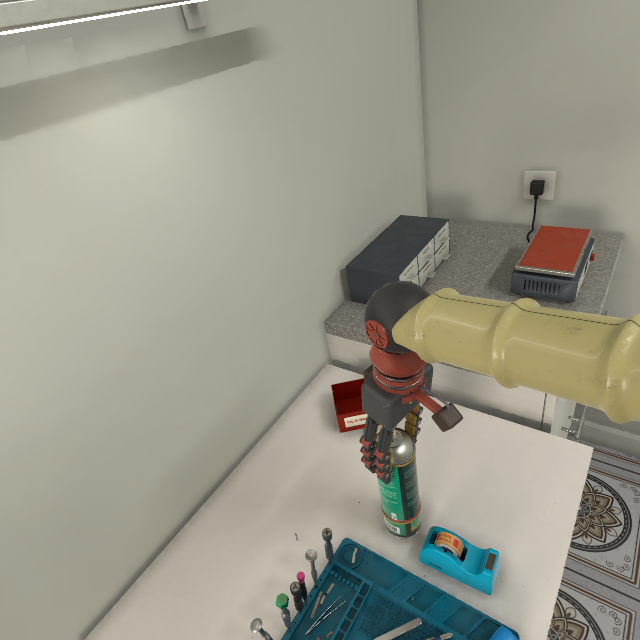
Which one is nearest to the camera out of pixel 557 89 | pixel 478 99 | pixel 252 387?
pixel 252 387

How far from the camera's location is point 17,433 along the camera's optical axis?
1.963 feet

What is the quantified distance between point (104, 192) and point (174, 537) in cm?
64.4

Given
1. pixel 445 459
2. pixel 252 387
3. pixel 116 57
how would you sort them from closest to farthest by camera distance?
pixel 116 57 → pixel 445 459 → pixel 252 387

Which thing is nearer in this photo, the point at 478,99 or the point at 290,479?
the point at 290,479

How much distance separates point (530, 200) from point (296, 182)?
78.0 centimetres

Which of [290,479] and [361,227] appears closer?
[290,479]

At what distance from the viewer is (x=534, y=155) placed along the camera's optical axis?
1260 millimetres

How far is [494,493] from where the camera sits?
0.816 m

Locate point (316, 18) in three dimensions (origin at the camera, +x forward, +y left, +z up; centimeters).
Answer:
(90.4, 0.7, 60.9)

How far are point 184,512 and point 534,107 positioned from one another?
4.281 feet

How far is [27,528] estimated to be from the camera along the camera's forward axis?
63.6 centimetres

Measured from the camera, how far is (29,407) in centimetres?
60.4

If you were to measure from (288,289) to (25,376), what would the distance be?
0.545 m

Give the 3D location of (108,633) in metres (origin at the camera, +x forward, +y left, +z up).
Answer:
(0.742, 0.351, -0.521)

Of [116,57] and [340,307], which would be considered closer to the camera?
[116,57]

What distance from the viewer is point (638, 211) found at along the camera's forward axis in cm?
119.4

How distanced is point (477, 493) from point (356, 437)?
26.8 cm

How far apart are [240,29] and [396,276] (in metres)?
0.587

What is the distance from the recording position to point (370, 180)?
1202 mm

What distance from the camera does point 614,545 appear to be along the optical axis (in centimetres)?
139.6

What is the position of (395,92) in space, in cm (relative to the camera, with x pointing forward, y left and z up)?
(121.4, -20.5, 61.8)

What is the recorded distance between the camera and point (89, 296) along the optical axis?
0.640m
